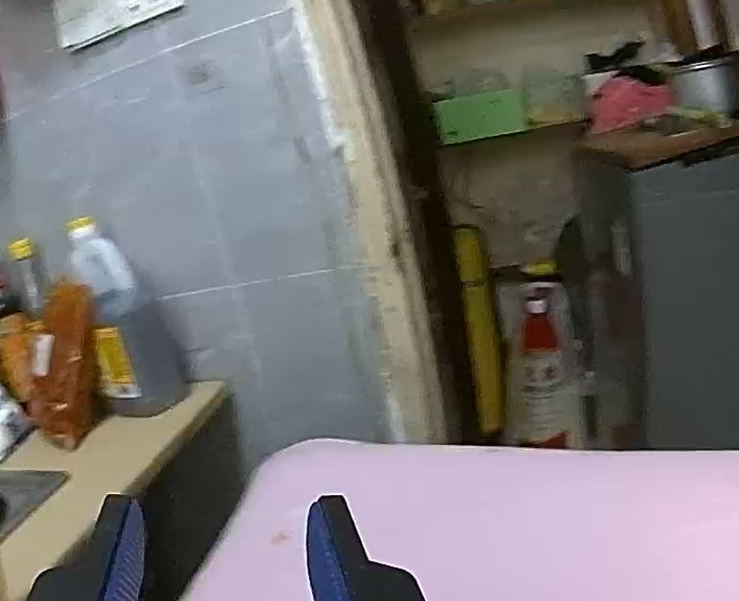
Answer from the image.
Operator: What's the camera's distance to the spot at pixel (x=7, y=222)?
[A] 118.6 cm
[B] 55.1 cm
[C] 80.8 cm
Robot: C
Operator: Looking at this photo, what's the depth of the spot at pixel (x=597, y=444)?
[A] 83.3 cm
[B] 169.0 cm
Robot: B
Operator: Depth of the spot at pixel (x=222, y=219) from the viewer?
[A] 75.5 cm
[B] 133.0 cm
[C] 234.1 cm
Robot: A
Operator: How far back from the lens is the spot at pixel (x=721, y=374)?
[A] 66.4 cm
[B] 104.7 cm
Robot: B
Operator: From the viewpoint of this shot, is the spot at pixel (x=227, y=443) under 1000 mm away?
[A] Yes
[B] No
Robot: A
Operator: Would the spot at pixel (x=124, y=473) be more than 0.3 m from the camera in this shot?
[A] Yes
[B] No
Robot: A
